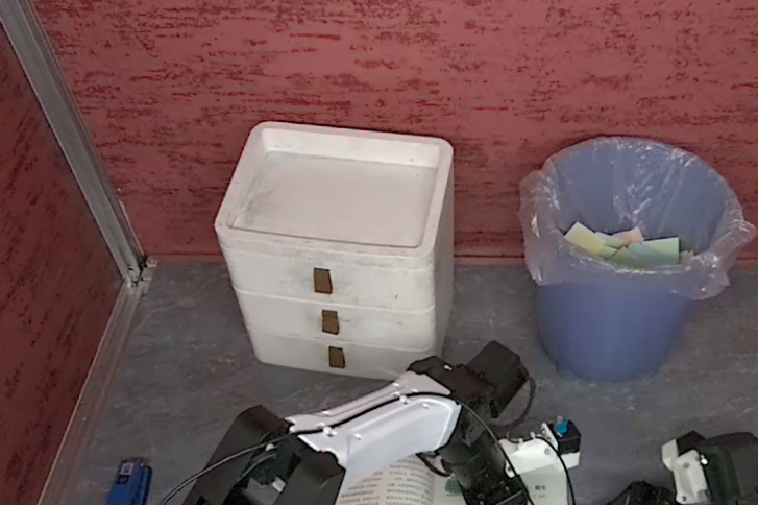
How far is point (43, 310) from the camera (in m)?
1.01
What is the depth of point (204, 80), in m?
1.02
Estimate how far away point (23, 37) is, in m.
0.94
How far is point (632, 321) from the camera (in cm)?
99.2
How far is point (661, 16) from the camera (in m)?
0.94
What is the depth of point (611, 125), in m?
1.07
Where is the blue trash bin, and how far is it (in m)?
(612, 322), 0.983 m
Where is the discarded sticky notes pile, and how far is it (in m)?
(627, 244), 1.061 m
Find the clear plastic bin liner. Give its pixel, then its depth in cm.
(611, 211), 106.3 cm
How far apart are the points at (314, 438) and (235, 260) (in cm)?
45.5
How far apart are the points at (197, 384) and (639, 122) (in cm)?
72.6
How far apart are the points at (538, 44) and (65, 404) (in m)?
0.83
